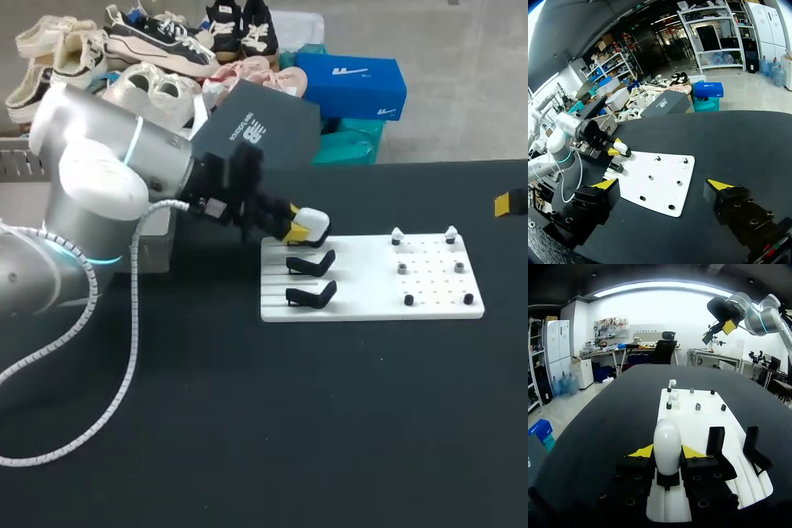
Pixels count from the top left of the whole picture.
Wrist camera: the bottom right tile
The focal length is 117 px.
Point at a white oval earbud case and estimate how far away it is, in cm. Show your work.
Pixel: (667, 442)
Edges: (653, 447), (681, 447)
Apparent span = 681 − 653 = 28 px
Physical span ≈ 2.3 cm
Distance from the camera = focal length × physical span / apparent span = 117 × 2.3 / 28 = 9.6 cm
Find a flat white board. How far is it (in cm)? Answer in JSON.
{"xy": [706, 420], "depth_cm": 20.7}
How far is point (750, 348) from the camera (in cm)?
261.2
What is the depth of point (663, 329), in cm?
254.9
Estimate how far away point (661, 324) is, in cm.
248.5
